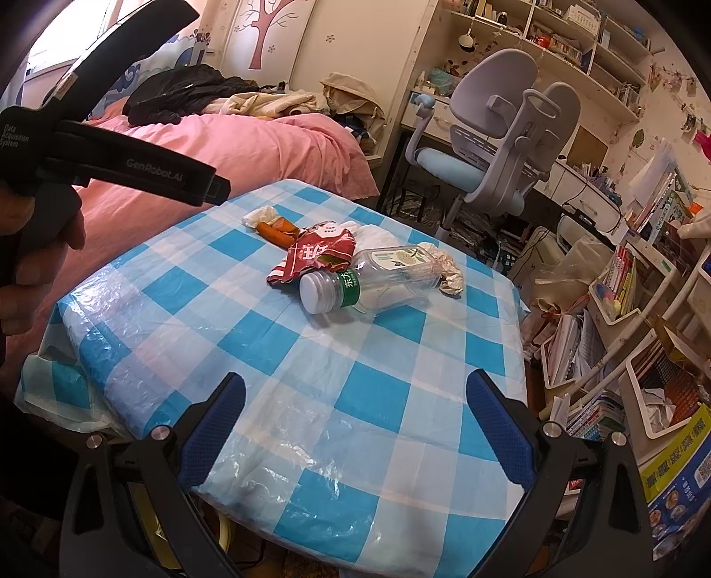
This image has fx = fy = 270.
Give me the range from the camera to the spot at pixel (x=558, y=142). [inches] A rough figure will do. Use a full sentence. The spot at pixel (x=558, y=142) is at a depth of 20 inches.
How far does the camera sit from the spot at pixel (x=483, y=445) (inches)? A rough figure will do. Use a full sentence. From the lens, the spot at pixel (x=483, y=445) is about 8 inches away.
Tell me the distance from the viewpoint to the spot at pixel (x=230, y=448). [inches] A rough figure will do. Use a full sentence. The estimated depth of the spot at pixel (x=230, y=448) from the camera is 6 inches.
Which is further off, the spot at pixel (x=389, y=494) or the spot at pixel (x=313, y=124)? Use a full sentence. Between the spot at pixel (x=389, y=494) and the spot at pixel (x=313, y=124), the greater distance from the camera belongs to the spot at pixel (x=313, y=124).
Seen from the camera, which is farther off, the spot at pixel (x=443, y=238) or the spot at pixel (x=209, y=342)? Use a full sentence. Given the spot at pixel (x=443, y=238) and the spot at pixel (x=209, y=342), the farther one from the lens is the spot at pixel (x=443, y=238).
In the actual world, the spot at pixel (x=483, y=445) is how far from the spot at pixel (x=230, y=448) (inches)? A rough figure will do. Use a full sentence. A string stretched from the spot at pixel (x=483, y=445) to the spot at pixel (x=230, y=448) would measure 8 inches.
